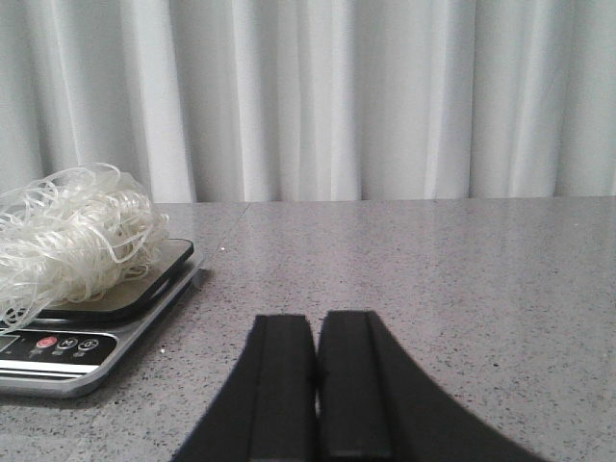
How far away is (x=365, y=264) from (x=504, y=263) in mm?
142

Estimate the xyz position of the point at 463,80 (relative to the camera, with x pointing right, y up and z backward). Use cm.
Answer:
(22.1, 19.4, -66.5)

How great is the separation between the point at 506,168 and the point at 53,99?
27.49 inches

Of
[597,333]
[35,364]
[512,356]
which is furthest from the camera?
[597,333]

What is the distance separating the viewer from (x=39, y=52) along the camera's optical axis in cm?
72.1

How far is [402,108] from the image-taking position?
0.697 m

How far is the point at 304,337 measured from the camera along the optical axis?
95mm

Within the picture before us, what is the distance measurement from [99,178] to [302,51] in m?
0.408

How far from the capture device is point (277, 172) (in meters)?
0.749

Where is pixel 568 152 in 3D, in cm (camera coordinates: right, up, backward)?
(38.4, 9.8, -69.7)

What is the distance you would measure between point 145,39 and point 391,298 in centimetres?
51.6

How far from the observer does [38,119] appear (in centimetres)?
75.4

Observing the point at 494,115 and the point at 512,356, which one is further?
the point at 494,115

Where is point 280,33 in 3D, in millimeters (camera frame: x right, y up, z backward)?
(-35, 268, -683)

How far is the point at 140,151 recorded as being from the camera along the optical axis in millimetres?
764

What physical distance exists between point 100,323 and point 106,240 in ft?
0.218

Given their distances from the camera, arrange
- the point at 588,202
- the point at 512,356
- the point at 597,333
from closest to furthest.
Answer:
the point at 512,356 → the point at 597,333 → the point at 588,202

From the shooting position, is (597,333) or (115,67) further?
(115,67)

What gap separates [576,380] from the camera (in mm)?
310

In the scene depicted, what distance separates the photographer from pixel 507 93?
67.4cm

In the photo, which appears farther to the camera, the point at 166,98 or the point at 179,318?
the point at 166,98

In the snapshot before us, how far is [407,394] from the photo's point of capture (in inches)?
2.95

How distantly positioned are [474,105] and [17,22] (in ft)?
2.233
